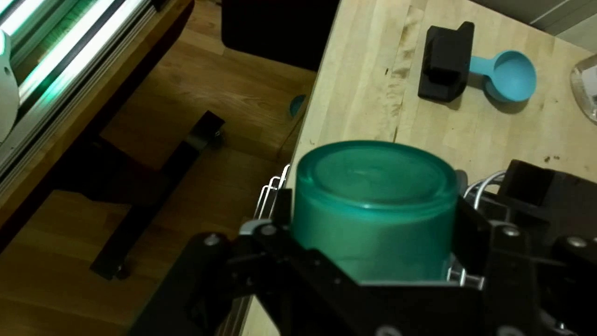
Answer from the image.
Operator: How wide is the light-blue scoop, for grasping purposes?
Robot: Roughly 0.076 m
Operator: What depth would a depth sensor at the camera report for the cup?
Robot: Roughly 0.132 m
